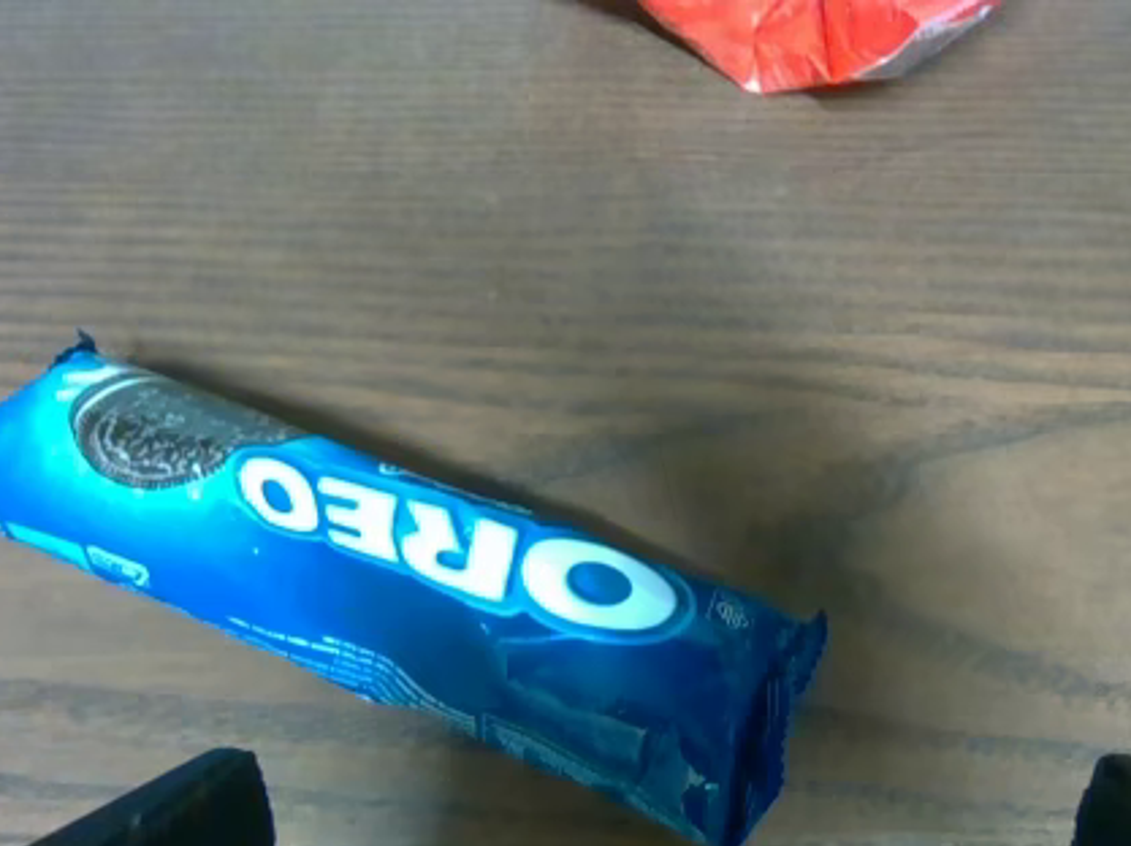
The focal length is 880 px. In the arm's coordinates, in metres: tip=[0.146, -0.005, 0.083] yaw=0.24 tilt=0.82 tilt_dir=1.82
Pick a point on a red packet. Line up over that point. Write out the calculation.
Red packet: pixel (787, 44)
Where the gripper would land: (662, 809)
Gap right in the picture ≈ 0.032 m
Gap up in the picture ≈ 0.195 m
Picture right, in the arm's axes = (cos(yaw), sin(yaw)) = (cos(0.24), sin(0.24)) = (0.971, 0.238)
Picture up, in the arm's axes = (-sin(yaw), cos(yaw)) = (-0.238, 0.971)
Move = gap right * picture right + gap up * picture up = 0.032 * (0.971, 0.238) + 0.195 * (-0.238, 0.971) = (-0.015, 0.197) m
New position = tip + move = (0.146, -0.005) + (-0.015, 0.197) = (0.131, 0.192) m
Distance to move = sqrt((-0.015)^2 + 0.197^2) = 0.198 m
Already lined up (within 0.02 m)? 0.198 >= 0.02, so no
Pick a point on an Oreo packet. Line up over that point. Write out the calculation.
Oreo packet: pixel (619, 668)
Where the gripper would land: (662, 809)
Gap right in the picture ≈ -0.008 m
Gap up in the picture ≈ 0.023 m
Picture right, in the arm's axes = (cos(yaw), sin(yaw)) = (cos(0.24), sin(0.24)) = (0.971, 0.238)
Picture up, in the arm's axes = (-sin(yaw), cos(yaw)) = (-0.238, 0.971)
Move = gap right * picture right + gap up * picture up = -0.008 * (0.971, 0.238) + 0.023 * (-0.238, 0.971) = (-0.013, 0.020) m
New position = tip + move = (0.146, -0.005) + (-0.013, 0.020) = (0.133, 0.015) m
Distance to move = sqrt((-0.013)^2 + 0.020^2) = 0.024 m
Already lined up (within 0.02 m)? 0.024 >= 0.02, so no
